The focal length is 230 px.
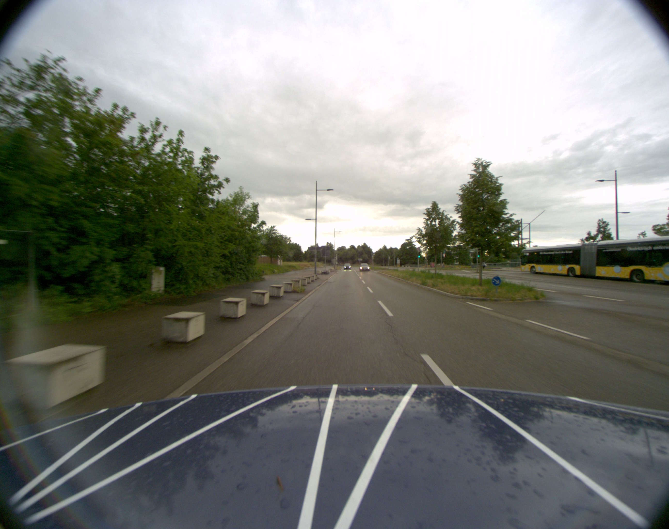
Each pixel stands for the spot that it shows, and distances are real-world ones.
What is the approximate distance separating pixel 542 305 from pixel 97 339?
13696 mm

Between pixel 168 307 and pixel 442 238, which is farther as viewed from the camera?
pixel 442 238

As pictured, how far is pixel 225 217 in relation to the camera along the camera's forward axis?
1255 cm

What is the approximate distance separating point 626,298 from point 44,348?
2085 cm

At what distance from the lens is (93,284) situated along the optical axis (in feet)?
21.0

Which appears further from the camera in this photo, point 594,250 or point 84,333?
point 594,250

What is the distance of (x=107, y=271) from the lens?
277 inches

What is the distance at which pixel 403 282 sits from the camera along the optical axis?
19.9 meters

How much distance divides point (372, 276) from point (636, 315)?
2189 centimetres

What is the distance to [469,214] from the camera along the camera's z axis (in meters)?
12.3

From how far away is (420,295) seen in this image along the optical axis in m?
12.3

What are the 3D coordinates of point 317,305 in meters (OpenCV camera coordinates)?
(-0.79, 1.60, 9.87)

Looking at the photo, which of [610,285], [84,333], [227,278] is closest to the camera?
[84,333]

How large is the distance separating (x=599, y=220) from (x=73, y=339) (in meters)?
54.9

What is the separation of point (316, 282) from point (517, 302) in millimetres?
14324

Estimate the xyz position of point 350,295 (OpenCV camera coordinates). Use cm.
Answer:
(77, 153, 1280)

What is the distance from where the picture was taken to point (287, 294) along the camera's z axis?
12.4 meters

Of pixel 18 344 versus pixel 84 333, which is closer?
pixel 18 344

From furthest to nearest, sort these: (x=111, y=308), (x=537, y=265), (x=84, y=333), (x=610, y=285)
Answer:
(x=537, y=265)
(x=610, y=285)
(x=111, y=308)
(x=84, y=333)

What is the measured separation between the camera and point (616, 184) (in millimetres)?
23139

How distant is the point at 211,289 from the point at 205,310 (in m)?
4.63

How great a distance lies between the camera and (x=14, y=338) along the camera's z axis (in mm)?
4772

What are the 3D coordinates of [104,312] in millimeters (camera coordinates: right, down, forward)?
(-6510, 1287, 6608)
